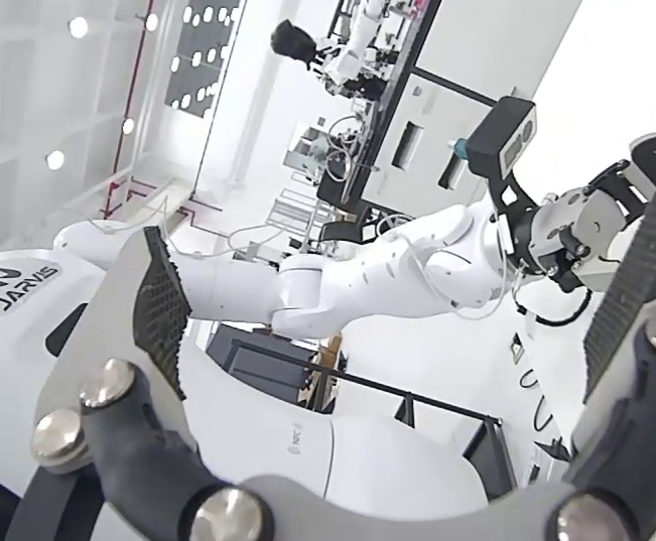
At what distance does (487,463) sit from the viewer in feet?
5.756

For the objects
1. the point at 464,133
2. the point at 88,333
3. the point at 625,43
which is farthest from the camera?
the point at 464,133

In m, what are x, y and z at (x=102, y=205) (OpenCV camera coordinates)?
(-2.938, -0.874, 6.806)

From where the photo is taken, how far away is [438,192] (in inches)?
47.13

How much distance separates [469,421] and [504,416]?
8.07 inches

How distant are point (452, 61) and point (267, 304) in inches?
28.68

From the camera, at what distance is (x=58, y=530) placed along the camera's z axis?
0.082 meters

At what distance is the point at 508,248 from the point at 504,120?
11.7 centimetres

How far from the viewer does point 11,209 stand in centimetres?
545.1

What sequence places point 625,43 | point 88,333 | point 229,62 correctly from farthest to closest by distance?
1. point 229,62
2. point 625,43
3. point 88,333

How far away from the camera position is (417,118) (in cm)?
109.8

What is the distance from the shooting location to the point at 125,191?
7024mm

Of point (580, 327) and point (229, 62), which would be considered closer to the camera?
point (580, 327)

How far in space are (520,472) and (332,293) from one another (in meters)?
1.389

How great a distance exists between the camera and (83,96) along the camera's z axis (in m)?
5.607

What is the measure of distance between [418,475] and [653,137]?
1.340 feet

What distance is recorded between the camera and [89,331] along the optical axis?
102mm

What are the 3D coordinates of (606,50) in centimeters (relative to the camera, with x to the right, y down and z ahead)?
(38.1, -30.5, 58.8)

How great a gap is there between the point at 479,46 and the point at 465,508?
2.966 feet

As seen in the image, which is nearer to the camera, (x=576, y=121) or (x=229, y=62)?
(x=576, y=121)

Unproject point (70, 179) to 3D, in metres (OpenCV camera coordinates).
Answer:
(-3.021, -1.079, 6.127)

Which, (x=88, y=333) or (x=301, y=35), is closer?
(x=88, y=333)

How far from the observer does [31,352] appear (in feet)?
1.372
